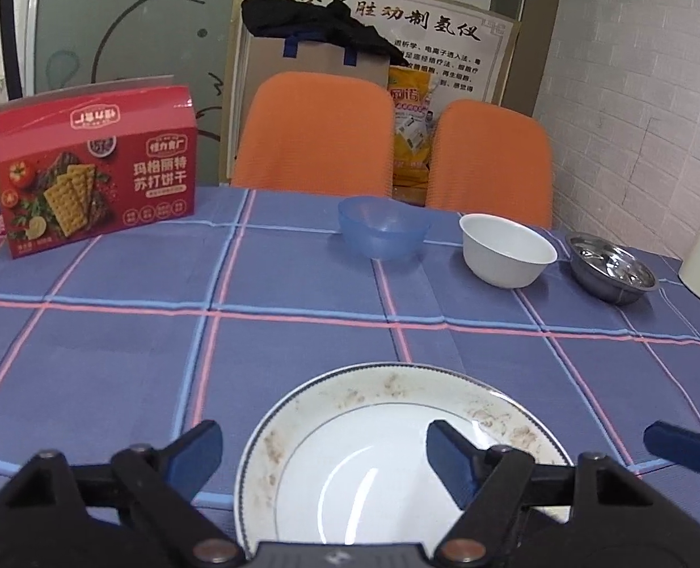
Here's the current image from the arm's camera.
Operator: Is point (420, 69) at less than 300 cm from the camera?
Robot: yes
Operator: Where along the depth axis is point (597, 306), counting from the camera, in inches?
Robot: about 18 in
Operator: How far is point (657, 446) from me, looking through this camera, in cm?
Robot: about 16 cm
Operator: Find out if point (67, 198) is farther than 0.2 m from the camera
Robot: yes
